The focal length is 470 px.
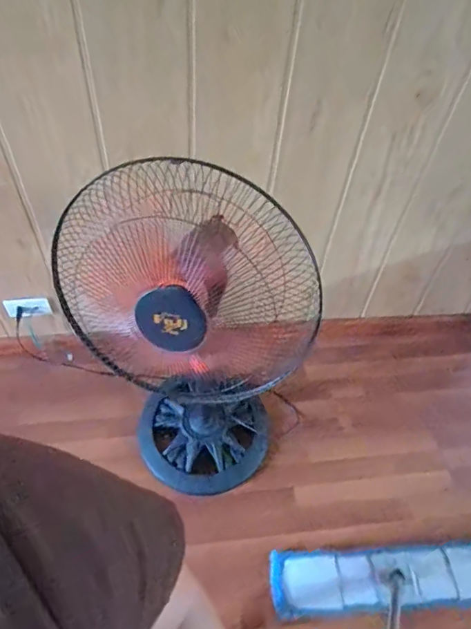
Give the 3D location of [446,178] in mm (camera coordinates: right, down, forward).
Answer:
(523, -337, 1176)

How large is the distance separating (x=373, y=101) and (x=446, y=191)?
0.367 m

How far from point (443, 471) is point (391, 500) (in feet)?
0.674

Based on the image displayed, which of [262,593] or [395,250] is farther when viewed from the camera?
[395,250]

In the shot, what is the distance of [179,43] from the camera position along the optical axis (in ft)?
2.910

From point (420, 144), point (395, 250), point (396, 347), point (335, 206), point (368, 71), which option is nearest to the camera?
point (368, 71)

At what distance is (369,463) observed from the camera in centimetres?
141.3

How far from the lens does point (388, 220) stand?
126.1cm

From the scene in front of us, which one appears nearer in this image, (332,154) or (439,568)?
(332,154)

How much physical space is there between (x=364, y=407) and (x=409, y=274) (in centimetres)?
44.1

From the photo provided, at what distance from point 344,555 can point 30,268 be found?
115.5cm

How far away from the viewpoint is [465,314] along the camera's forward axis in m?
1.602

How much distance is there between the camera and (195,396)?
52.62 inches

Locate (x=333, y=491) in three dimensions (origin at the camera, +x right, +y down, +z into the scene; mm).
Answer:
(280, 505, 1356)

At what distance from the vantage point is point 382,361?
62.90 inches

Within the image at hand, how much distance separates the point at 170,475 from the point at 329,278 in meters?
0.728

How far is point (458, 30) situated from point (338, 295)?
2.469 feet

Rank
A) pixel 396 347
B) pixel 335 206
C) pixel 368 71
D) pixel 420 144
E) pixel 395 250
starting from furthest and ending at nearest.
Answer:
pixel 396 347, pixel 395 250, pixel 335 206, pixel 420 144, pixel 368 71

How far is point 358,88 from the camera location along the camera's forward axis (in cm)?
96.0

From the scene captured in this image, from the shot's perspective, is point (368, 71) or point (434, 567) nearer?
point (368, 71)

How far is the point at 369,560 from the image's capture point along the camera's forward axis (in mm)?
1232

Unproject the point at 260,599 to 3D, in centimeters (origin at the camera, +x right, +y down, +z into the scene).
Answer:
(6.1, 70.8, 117.8)

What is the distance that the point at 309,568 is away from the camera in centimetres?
122.1
